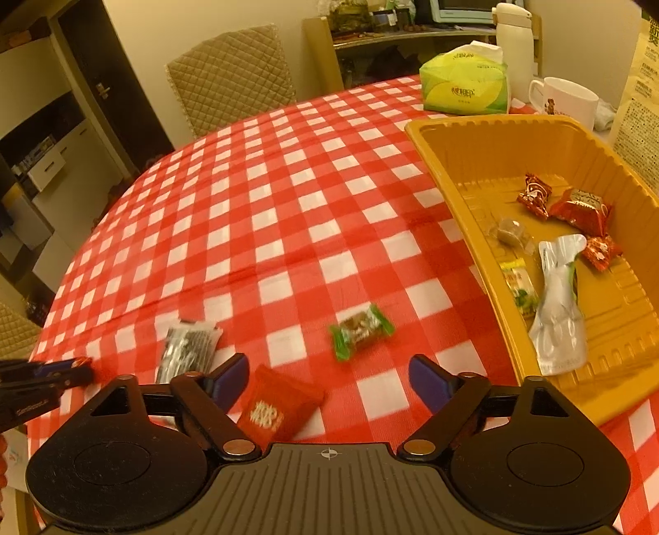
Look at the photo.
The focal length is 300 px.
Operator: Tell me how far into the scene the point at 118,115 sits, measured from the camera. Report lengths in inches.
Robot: ~84.8 inches
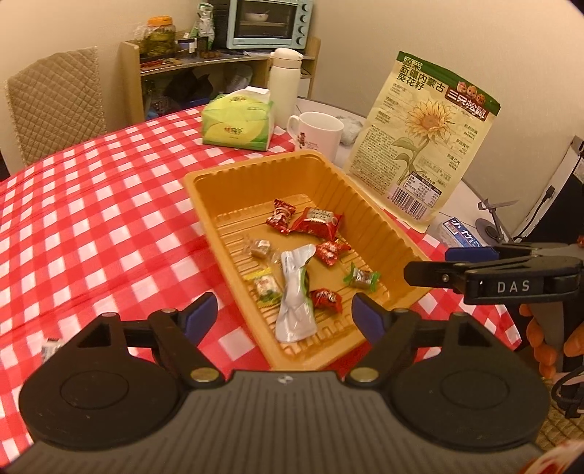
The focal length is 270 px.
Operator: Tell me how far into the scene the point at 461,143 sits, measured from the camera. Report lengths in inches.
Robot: ~13.3 inches
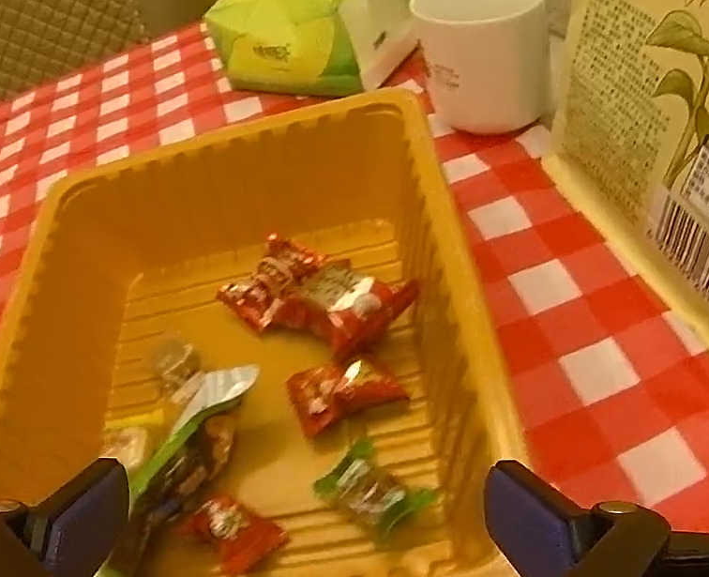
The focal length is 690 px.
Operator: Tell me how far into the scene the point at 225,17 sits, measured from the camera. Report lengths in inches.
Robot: ~19.9 inches
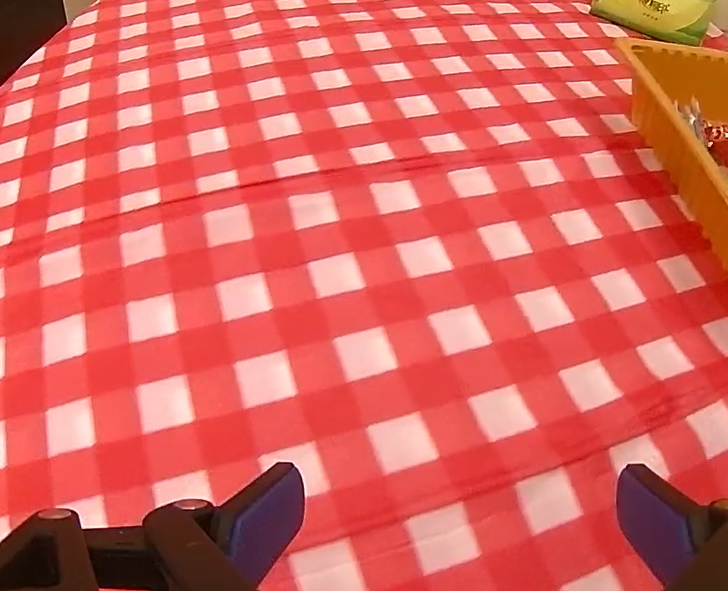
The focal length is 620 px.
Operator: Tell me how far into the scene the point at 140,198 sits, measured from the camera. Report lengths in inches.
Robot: ~16.0 inches
